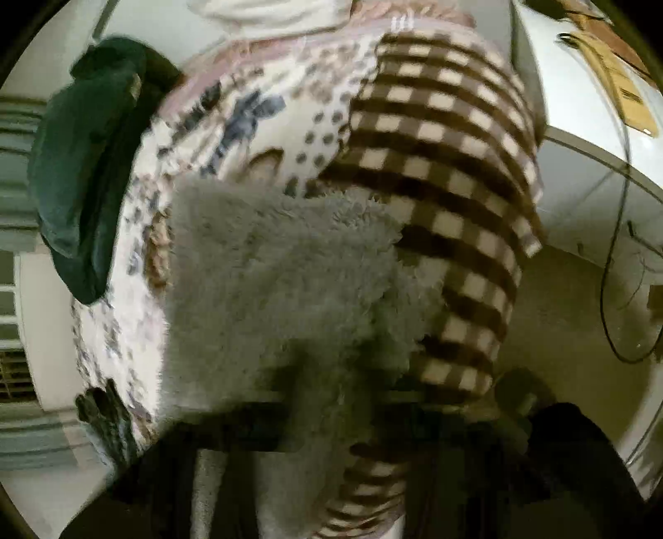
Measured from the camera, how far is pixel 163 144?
29.6 centimetres

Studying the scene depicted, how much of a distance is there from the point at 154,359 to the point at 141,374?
82mm

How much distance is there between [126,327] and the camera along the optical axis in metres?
0.33

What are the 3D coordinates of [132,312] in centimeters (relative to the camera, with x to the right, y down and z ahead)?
(-31.4, 5.5, 31.3)

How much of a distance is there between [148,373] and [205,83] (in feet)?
1.47

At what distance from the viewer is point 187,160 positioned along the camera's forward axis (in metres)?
0.25

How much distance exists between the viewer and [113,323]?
37.5cm

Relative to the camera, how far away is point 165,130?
301 millimetres

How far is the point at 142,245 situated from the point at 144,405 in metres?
0.27

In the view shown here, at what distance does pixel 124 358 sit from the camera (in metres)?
0.35

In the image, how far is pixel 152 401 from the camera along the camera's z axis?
28.7 centimetres

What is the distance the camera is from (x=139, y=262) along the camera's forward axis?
29.8 cm

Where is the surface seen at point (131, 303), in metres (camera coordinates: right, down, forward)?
(-0.313, 0.040, 0.312)

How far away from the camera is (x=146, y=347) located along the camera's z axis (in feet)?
0.94

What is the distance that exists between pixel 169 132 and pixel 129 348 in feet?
1.20

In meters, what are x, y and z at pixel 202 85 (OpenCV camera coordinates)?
(-0.193, -0.295, 0.267)
